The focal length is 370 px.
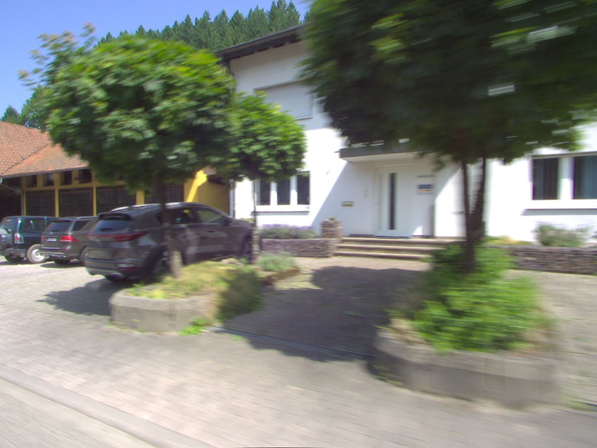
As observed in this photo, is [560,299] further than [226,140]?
Yes

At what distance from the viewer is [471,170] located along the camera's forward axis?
3564mm

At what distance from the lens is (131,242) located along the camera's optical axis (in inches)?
262

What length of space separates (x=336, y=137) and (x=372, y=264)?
5.27 m

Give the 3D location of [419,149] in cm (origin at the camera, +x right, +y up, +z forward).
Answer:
(175, 104, 545)

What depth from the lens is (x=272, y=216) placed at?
493 inches

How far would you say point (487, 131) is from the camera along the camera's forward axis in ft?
10.8

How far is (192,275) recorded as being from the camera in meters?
5.60

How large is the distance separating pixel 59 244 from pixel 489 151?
13385 millimetres

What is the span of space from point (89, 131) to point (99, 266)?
3.26 m

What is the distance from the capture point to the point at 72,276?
9.12 m

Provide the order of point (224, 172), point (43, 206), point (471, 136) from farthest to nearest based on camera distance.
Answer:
point (43, 206) → point (224, 172) → point (471, 136)

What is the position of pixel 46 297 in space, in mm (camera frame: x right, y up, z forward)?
(-4974, -1395, 6947)

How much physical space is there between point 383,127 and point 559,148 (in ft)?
10.9

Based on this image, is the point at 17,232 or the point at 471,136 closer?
the point at 471,136

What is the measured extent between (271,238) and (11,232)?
414 inches

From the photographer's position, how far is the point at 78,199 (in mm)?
21591

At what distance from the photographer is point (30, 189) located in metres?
24.1

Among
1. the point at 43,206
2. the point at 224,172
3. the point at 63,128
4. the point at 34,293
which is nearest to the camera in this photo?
the point at 63,128

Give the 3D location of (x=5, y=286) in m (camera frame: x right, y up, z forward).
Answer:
(-6.96, -1.42, 8.30)

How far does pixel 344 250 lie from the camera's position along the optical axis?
10.3 metres

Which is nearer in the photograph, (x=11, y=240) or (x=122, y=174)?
(x=122, y=174)

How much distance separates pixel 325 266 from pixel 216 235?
267 centimetres
